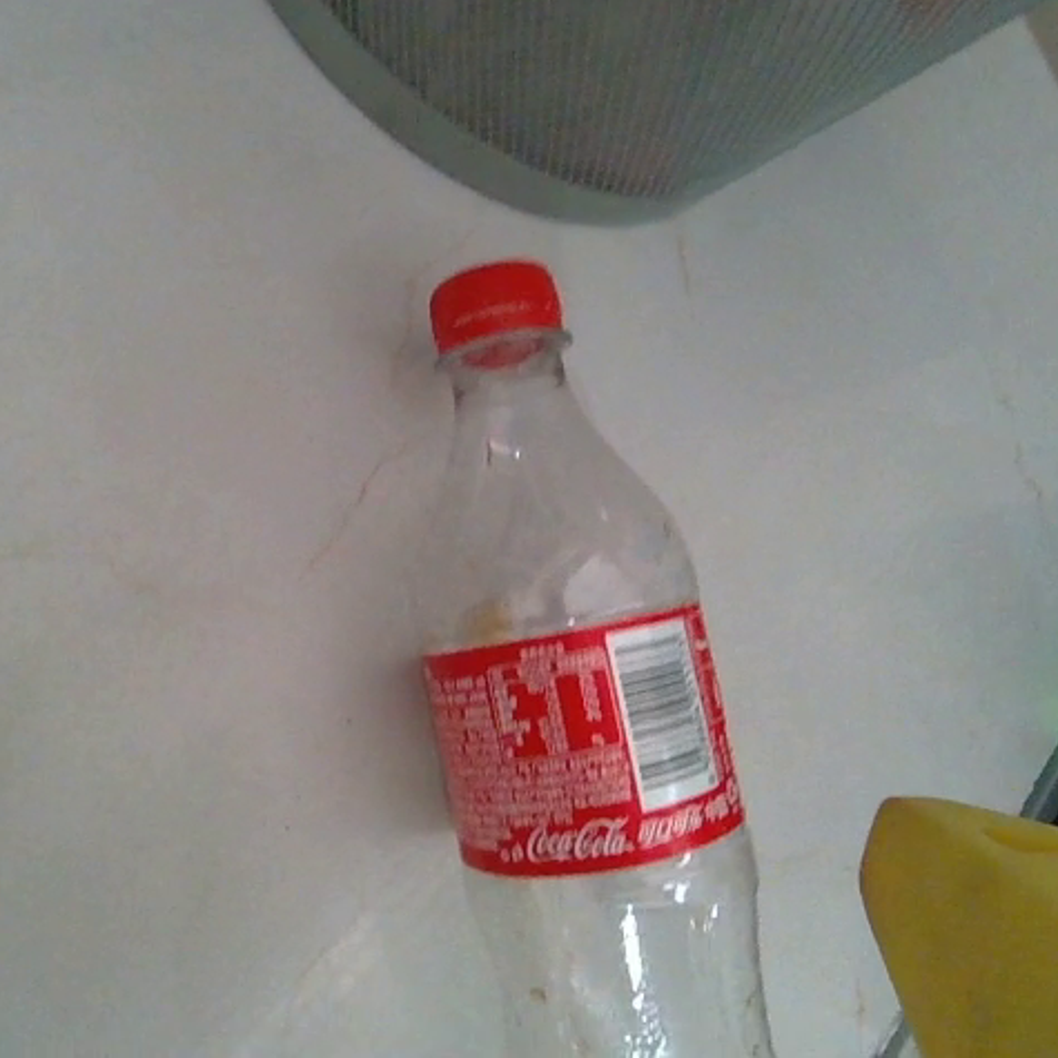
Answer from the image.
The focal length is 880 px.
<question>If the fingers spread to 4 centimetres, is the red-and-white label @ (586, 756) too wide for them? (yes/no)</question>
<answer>Yes.</answer>
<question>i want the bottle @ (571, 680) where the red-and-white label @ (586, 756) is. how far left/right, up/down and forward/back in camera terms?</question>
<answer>0.3 centimetres to the right, 1.4 centimetres down, 0.2 centimetres back.</answer>
